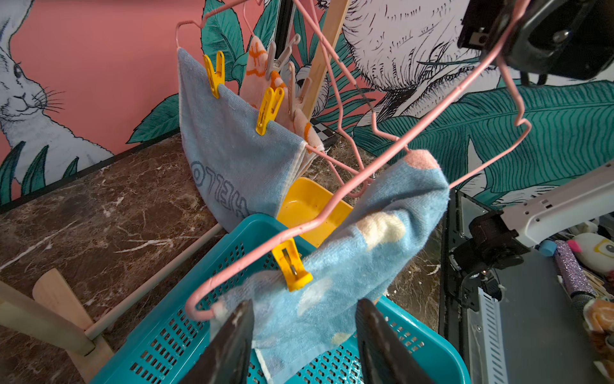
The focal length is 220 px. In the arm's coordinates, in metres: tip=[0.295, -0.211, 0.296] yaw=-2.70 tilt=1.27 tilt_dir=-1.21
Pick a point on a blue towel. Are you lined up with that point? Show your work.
Blue towel: at (232, 156)
Where the gripper would land if it went straight down: (250, 381)
Gap right in the image ≈ -0.078 m
Gap up in the image ≈ 0.236 m
Image right, in the arm's axes = (cos(yaw), sin(yaw)) = (cos(-2.70), sin(-2.70)) = (-0.904, -0.427)
Image up, in the arm's axes = (-sin(yaw), cos(yaw)) = (0.427, -0.904)
Move = gap right · image right + gap up · image up = -0.078 · (-0.904, -0.427) + 0.236 · (0.427, -0.904) = (0.171, -0.180) m
Goal = tip + move = (0.295, -0.211) + (0.171, -0.180) = (0.466, -0.391) m
Distance to move = √(0.171² + (-0.180)²) = 0.248 m
Lined up (within 0.02 m)? 0.248 ≥ 0.02, so no
